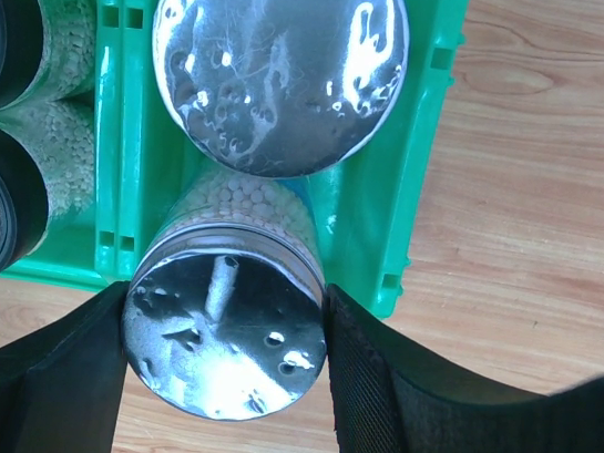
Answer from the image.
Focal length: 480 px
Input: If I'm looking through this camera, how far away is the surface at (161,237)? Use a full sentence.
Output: The camera sees the surface at (161,237) at a depth of 13.3 cm.
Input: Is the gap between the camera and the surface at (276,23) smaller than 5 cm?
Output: No.
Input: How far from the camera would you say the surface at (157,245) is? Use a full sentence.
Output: The surface at (157,245) sits 12.8 cm from the camera.
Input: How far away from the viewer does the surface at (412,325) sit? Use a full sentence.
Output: The camera's distance to the surface at (412,325) comes out to 30.3 cm.
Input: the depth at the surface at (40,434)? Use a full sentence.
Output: The camera is separated from the surface at (40,434) by 7.8 cm.
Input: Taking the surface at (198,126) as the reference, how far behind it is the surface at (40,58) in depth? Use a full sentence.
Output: Relative to the surface at (198,126), the surface at (40,58) is further back by 5.2 cm.
